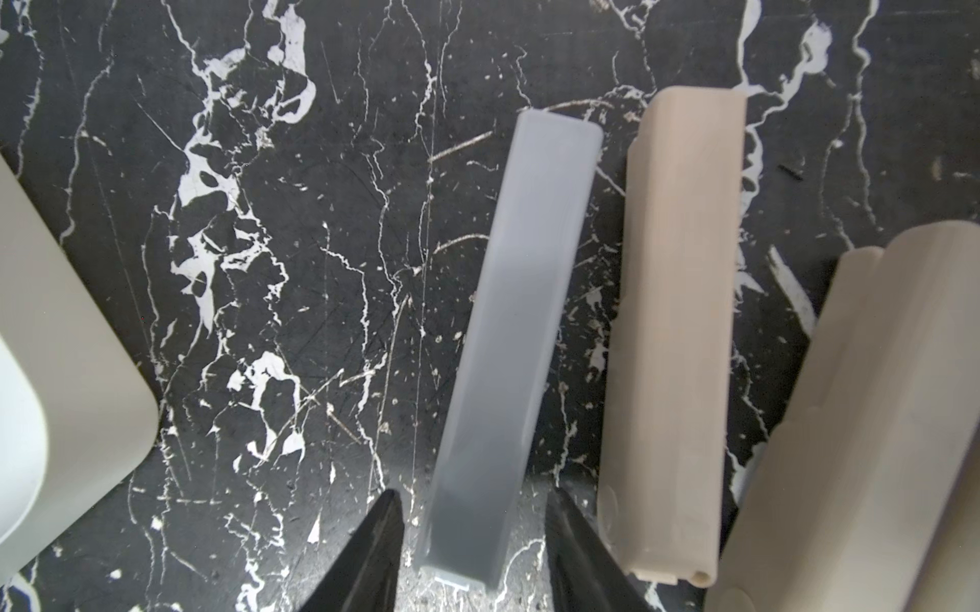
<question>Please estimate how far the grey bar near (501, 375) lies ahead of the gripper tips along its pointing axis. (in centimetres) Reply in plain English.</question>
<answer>The grey bar near (501, 375) is 2.0 centimetres ahead.</answer>
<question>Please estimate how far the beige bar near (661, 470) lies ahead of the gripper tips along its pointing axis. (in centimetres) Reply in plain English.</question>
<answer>The beige bar near (661, 470) is 0.7 centimetres ahead.</answer>
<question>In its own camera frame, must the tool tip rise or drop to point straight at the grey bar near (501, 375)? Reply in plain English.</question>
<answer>Nudge it up.</answer>
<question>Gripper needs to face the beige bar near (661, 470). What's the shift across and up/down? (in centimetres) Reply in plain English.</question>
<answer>Jog 5.2 centimetres right and 0.5 centimetres up.</answer>
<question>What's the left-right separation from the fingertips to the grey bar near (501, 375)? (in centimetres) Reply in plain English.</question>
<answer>Best guess: 0.6 centimetres right.</answer>
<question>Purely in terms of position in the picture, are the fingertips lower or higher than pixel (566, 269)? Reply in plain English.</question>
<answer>The fingertips are lower in the picture.</answer>
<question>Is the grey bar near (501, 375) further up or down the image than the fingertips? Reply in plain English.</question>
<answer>In the image, the grey bar near (501, 375) appears further up.</answer>
